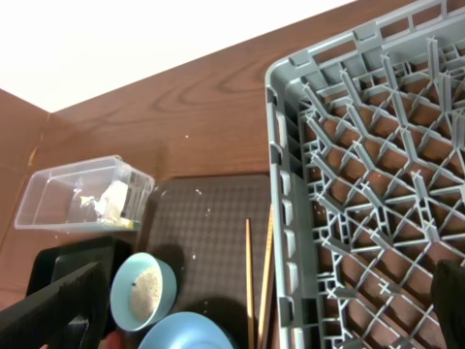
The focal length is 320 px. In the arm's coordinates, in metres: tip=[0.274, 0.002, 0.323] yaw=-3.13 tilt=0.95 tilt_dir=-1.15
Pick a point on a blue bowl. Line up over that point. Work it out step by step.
Blue bowl: pixel (188, 331)
Spot straight below the gripper: (408, 305)
Offset right in the image ≈ -0.315 m
Offset up in the image ≈ -0.036 m
Image right, in the arm's axes = (cos(yaw), sin(yaw)) = (cos(-3.13), sin(-3.13)) = (-1.000, -0.012)
Image up, in the arm's axes = (-sin(yaw), cos(yaw)) = (0.012, -1.000)
Move = offset right × image right + offset up × image up = -0.315 × (-1.000, -0.012) + (-0.036) × (0.012, -1.000) = (0.315, 0.040) m
Goal = tip + move = (0.274, 0.002) + (0.315, 0.040) = (0.589, 0.042) m
Distance to move = √(0.315² + 0.040²) = 0.318 m
Lined up before moving (within 0.02 m)? 0.318 ≥ 0.02, so no
